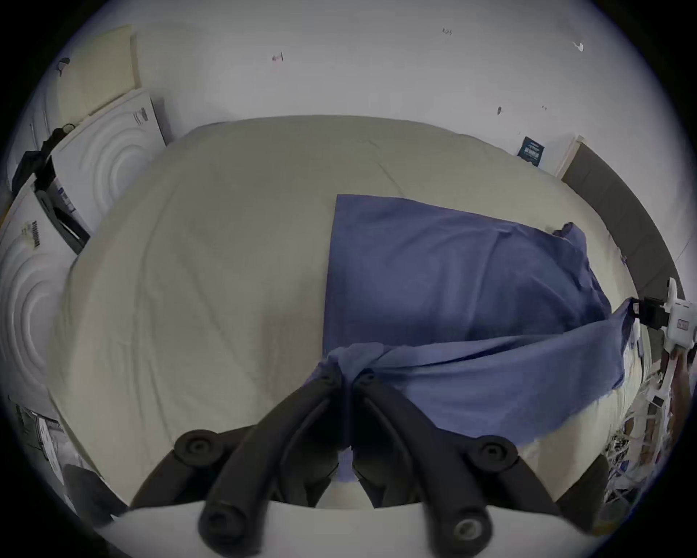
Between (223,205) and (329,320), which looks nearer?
(329,320)

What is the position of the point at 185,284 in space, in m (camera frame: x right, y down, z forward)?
(-0.201, 0.006, 0.202)

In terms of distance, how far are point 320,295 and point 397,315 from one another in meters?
0.079

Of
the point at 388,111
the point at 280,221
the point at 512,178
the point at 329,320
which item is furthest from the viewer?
the point at 388,111

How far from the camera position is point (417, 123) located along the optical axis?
66.4 cm

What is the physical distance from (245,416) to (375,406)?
0.462 ft

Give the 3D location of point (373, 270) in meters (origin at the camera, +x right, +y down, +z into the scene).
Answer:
(0.026, -0.010, 0.223)

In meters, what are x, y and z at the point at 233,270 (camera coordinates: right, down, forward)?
(-0.135, -0.011, 0.216)

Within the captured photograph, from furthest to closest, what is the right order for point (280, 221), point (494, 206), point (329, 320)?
1. point (494, 206)
2. point (280, 221)
3. point (329, 320)

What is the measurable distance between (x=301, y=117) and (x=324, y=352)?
0.833 meters

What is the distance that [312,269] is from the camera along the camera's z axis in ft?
0.735

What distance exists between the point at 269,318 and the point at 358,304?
0.089 metres

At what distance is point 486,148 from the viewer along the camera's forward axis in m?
0.608

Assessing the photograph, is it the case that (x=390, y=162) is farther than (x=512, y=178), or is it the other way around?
(x=512, y=178)

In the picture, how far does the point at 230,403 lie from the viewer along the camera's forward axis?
144 millimetres

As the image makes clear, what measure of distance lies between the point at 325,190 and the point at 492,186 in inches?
15.81

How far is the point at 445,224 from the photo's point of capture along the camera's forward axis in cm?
26.5

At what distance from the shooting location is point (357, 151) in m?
0.400

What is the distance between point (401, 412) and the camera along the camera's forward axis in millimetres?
65

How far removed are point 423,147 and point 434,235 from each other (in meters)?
0.382

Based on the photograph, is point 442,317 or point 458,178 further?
point 458,178

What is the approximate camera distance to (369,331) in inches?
7.41

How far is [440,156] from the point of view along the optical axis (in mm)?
441
